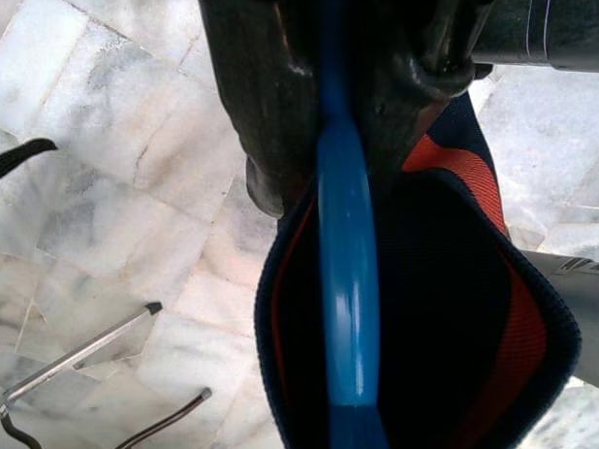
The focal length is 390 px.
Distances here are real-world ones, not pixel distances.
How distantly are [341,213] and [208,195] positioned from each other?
85.0cm

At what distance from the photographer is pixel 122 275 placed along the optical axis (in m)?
0.963

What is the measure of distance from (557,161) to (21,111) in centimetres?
116.5

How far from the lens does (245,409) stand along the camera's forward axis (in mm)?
1117

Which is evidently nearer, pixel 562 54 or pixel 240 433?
pixel 562 54

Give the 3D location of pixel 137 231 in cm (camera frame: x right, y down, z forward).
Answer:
(-38.6, 1.6, 91.8)

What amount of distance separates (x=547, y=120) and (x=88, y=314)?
3.897ft

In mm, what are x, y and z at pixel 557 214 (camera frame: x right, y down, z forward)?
(597, -22, 876)

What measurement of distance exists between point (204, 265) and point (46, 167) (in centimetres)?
41.8

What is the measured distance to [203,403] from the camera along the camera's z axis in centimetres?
111.2

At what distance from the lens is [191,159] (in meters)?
0.851

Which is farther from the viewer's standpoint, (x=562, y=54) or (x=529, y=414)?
(x=562, y=54)

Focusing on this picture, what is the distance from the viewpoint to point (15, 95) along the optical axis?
815 mm

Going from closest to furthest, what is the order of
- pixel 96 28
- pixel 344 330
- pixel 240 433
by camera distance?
1. pixel 344 330
2. pixel 96 28
3. pixel 240 433

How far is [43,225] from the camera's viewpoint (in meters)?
0.922

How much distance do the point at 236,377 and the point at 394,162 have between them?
1.111 m

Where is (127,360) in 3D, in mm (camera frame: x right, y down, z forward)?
(-475, 375, 1060)

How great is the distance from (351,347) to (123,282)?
102.3 cm

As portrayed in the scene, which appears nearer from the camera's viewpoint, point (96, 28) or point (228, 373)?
point (96, 28)

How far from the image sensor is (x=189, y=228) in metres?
0.912

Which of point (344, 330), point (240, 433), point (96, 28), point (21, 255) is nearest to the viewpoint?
point (344, 330)

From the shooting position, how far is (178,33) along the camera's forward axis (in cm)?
75.9

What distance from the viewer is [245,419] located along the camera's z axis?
1.131 metres
